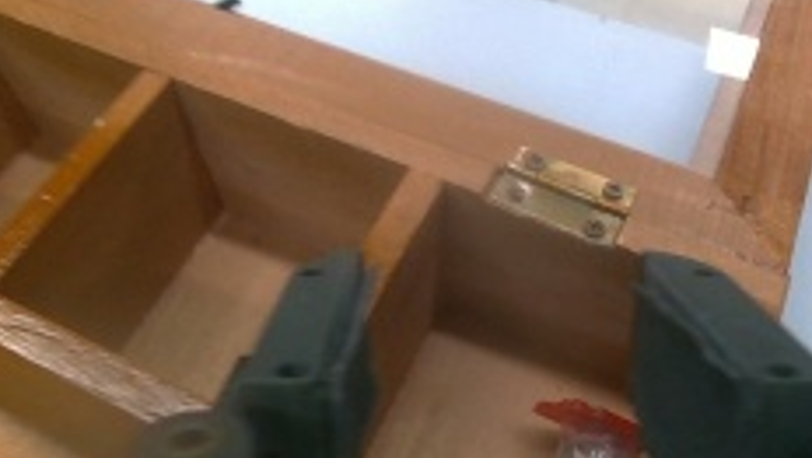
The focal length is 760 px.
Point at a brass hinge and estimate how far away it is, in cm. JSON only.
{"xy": [551, 190], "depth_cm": 14.5}
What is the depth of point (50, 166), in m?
0.21
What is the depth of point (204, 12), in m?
0.17
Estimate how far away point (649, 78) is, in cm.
22.0
